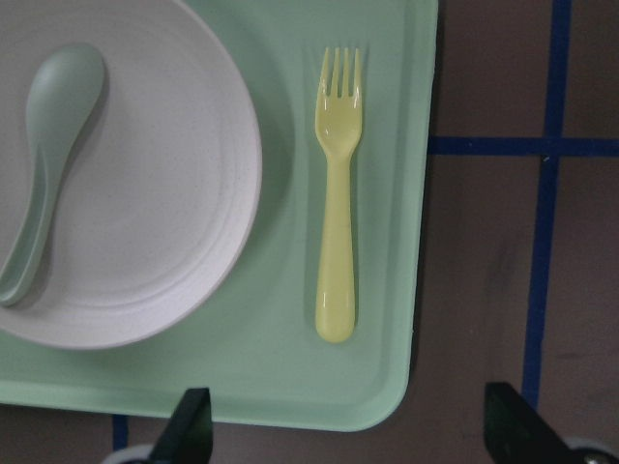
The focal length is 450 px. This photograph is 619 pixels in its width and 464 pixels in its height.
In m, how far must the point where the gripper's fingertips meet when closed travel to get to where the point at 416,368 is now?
0.105

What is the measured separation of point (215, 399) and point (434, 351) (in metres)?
0.129

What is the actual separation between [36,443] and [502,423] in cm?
26.9

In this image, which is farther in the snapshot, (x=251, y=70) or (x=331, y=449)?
(x=331, y=449)

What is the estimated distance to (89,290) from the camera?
25.6 cm

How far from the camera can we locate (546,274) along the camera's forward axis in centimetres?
24.5

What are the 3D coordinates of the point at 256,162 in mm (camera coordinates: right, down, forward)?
(-26, -34, 219)

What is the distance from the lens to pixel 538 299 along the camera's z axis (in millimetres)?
246

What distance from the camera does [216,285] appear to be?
0.743 feet

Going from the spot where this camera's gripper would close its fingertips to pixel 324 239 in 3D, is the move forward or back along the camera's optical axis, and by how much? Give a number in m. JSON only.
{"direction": "forward", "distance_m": 0.083}

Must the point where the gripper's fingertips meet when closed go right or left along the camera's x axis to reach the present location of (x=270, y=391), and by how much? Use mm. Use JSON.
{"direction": "left", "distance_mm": 35}

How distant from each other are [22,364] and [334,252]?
0.195 m

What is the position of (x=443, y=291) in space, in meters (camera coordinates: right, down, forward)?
(0.073, 0.032, 0.248)

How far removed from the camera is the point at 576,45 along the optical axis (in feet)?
0.760

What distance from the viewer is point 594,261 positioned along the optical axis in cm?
24.2

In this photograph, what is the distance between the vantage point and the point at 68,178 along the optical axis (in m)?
0.248

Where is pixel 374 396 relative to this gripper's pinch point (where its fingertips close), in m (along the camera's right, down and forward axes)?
(0.024, 0.035, 0.095)

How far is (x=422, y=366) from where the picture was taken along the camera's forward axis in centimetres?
25.3

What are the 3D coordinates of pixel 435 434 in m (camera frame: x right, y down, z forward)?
(0.071, 0.115, 0.257)

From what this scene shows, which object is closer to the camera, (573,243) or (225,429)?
(573,243)

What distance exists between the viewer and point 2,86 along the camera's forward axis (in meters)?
0.243

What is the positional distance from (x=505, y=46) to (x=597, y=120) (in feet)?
0.204

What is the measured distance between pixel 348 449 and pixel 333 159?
0.545ft

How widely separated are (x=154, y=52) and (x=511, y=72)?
0.616 ft
